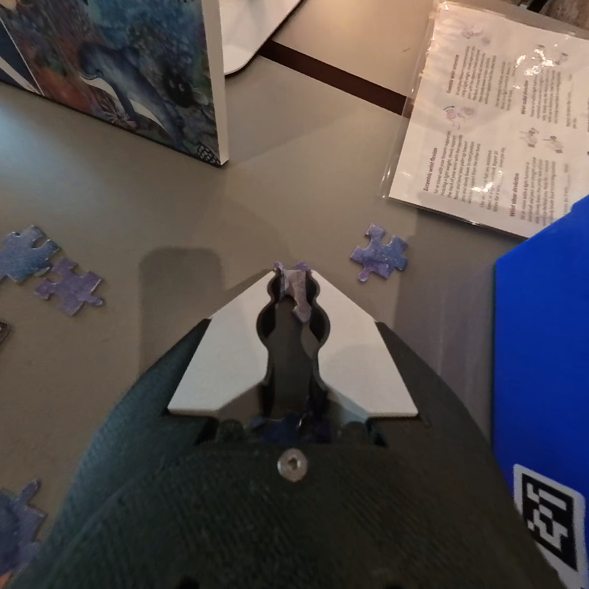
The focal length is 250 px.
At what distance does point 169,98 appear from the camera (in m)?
0.15

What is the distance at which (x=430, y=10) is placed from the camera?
0.741 ft

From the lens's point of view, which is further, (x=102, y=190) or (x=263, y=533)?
(x=102, y=190)

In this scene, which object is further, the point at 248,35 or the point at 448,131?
the point at 248,35

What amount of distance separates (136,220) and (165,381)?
0.14 meters

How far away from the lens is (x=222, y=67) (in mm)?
136

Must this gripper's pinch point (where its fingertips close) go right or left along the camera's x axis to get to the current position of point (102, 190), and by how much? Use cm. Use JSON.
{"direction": "left", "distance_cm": 13.2}

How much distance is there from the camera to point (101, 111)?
178 mm

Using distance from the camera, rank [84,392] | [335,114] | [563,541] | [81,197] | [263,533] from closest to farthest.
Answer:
[263,533]
[563,541]
[84,392]
[81,197]
[335,114]

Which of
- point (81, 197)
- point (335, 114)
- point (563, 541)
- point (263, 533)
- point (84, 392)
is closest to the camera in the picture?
point (263, 533)

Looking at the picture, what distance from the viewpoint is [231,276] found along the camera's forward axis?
15.5 centimetres

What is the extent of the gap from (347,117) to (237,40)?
0.381 ft

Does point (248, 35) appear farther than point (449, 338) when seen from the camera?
Yes

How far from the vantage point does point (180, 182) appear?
0.17 metres

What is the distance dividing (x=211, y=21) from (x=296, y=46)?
13.1 cm

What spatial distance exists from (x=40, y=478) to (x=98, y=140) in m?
0.21

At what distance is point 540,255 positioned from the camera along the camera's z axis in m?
0.12

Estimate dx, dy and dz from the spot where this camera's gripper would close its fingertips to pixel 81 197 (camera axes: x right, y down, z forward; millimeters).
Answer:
(-145, -52, 16)

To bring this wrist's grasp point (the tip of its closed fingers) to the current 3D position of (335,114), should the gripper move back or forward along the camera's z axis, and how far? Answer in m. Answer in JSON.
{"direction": "forward", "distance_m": 0.040}

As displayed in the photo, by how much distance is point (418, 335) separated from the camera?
148 mm

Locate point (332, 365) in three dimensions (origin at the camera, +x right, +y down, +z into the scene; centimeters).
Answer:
(1.2, 2.2, 7.6)

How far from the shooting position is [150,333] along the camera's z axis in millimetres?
145

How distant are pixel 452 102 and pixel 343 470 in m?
0.26

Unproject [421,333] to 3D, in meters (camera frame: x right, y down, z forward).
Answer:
(0.076, 0.024, 0.148)

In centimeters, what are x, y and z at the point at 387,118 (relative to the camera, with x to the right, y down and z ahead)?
(7.3, -13.7, 19.2)

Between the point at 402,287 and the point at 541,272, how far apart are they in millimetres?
64

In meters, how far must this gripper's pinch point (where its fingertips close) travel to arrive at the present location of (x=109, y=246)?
0.12
